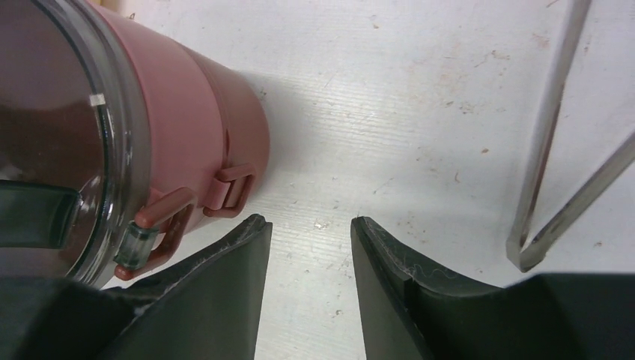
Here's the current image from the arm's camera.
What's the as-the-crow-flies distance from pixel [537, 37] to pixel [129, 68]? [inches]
around 10.6 inches

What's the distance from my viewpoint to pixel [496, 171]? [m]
around 0.252 metres

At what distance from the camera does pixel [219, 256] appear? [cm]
around 9.2 centimetres

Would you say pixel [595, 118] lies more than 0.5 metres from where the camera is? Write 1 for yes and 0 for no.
0

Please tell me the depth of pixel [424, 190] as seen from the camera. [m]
around 0.266 metres

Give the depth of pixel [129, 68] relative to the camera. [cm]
around 12.5 centimetres

